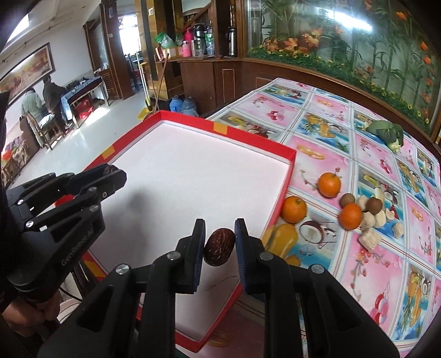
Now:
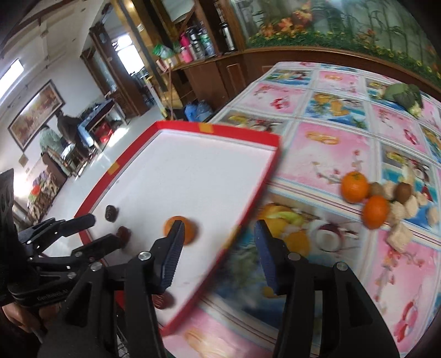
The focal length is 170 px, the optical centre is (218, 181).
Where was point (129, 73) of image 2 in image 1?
[124, 54]
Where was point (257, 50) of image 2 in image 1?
[255, 61]
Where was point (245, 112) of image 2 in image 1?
[243, 116]
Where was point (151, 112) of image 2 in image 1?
[135, 98]
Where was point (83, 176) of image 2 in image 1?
[55, 150]
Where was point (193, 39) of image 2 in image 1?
[198, 36]
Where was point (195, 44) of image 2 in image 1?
[197, 41]
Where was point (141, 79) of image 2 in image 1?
[133, 63]
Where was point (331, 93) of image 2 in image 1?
[321, 116]
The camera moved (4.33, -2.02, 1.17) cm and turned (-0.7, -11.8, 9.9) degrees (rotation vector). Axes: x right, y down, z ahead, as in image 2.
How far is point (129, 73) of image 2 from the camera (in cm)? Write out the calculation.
Match in image 1: (124, 54)
Lens distortion: too large to triangulate
Depth by eye ≈ 278.8 cm
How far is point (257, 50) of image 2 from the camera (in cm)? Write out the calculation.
Match in image 1: (255, 61)
Lens distortion: too large to triangulate
Depth by eye ≈ 99.6 cm
